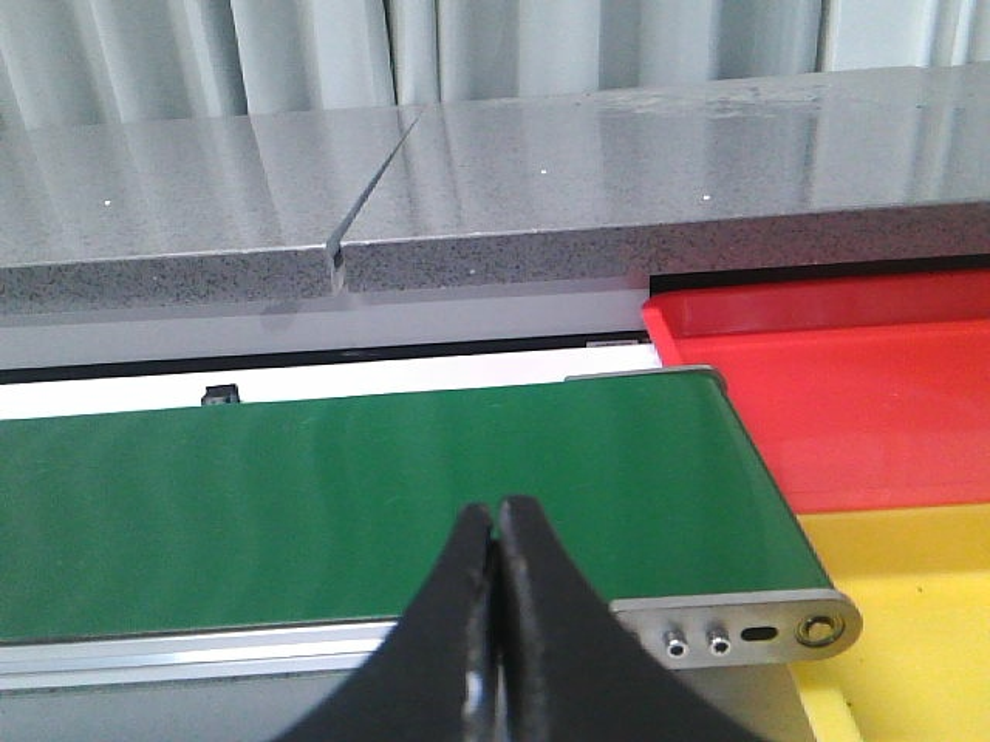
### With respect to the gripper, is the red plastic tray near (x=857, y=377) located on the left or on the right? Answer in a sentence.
To grasp the red plastic tray near (x=857, y=377), the jaws have to slide right.

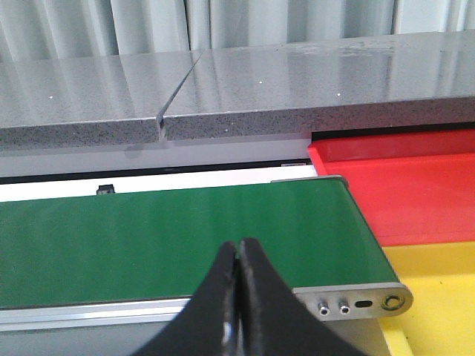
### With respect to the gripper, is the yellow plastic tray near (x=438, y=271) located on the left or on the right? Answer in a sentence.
To grasp the yellow plastic tray near (x=438, y=271), the jaws have to slide right.

